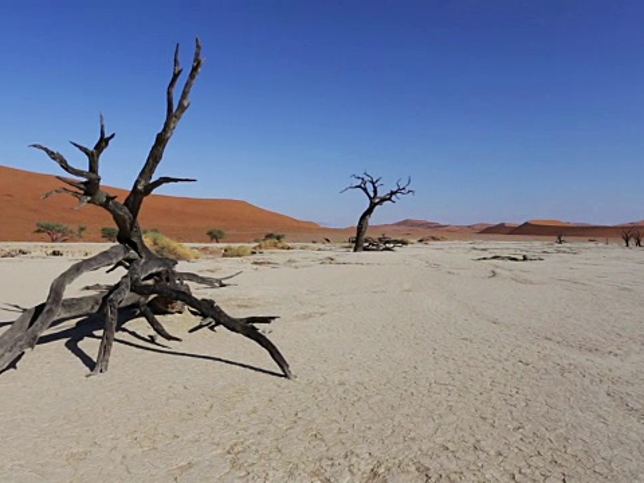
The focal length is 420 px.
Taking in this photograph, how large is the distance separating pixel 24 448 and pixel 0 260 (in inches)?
480

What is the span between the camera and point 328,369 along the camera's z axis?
3702mm

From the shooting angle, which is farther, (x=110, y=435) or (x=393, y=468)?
(x=110, y=435)

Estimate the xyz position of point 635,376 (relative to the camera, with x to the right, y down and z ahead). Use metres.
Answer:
(2.58, 1.11, 3.33)

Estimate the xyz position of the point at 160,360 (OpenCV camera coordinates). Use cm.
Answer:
(-149, 110, 397)

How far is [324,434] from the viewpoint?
2.54 meters

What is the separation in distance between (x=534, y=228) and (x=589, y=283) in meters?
64.4

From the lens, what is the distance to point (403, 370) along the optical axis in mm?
3627

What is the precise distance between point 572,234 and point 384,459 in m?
62.5

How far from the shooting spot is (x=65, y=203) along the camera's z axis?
5382cm

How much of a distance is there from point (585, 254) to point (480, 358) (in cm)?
1675

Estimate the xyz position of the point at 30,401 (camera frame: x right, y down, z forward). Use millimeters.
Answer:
(-2039, 1126, 3037)

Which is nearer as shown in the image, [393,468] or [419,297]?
[393,468]

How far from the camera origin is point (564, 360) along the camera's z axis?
12.4 feet

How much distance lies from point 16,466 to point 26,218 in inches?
1775

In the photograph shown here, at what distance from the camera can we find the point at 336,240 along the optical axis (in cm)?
3442

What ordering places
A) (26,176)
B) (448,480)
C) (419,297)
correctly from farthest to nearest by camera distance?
1. (26,176)
2. (419,297)
3. (448,480)

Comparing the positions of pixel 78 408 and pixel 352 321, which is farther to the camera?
pixel 352 321

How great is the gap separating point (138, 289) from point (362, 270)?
7123 mm

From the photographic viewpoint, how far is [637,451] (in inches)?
87.5

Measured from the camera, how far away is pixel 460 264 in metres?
12.3

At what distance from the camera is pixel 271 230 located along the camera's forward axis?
5332 cm

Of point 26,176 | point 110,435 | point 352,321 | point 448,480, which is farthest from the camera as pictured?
point 26,176
